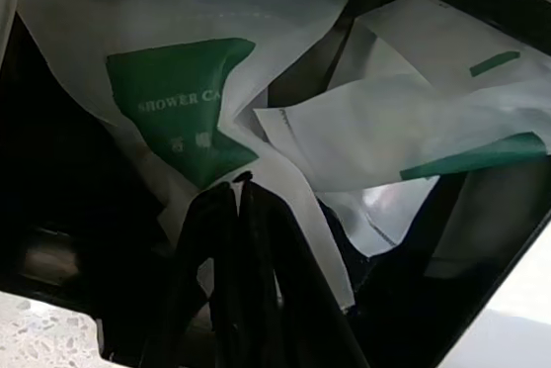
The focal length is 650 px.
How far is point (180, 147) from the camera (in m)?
0.12
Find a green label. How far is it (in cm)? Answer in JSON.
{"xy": [168, 79], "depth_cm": 11.7}
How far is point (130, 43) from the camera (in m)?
0.12
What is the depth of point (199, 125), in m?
0.12
